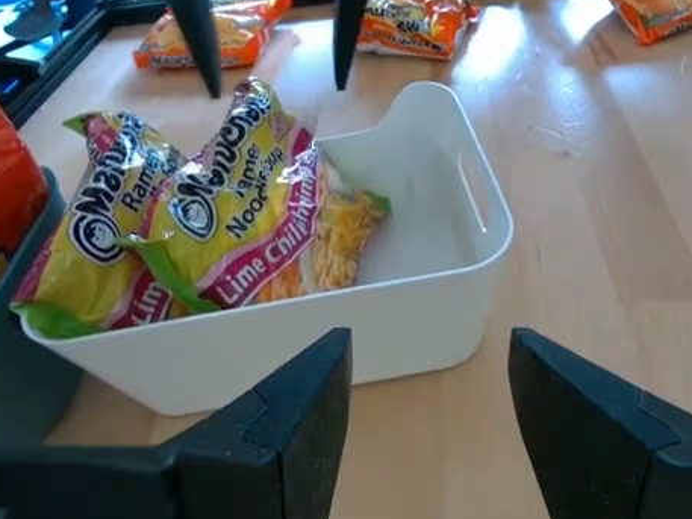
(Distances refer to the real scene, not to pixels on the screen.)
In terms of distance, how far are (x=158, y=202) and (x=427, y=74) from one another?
30.4 cm

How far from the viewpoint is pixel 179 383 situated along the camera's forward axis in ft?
0.690

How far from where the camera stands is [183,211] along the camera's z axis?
8.10 inches

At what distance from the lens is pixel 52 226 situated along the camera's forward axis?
0.254 metres

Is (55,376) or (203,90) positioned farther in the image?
(203,90)

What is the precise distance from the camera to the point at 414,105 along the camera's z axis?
0.271 meters

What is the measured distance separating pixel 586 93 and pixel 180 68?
391mm

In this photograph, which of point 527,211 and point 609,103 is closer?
point 527,211

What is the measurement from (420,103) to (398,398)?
0.515 feet

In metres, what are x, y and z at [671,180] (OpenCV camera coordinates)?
(0.210, -0.051, 0.299)

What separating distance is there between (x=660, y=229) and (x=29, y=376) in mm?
340

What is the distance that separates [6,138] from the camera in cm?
23.1

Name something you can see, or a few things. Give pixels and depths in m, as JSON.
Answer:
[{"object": "white tray", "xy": [423, 211], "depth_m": 0.316}]

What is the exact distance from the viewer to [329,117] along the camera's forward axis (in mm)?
408

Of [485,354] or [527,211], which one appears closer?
[485,354]

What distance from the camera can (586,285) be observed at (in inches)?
10.18

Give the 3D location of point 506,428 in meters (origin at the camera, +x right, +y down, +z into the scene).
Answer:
(0.073, 0.077, 0.216)

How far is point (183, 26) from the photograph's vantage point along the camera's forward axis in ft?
0.628
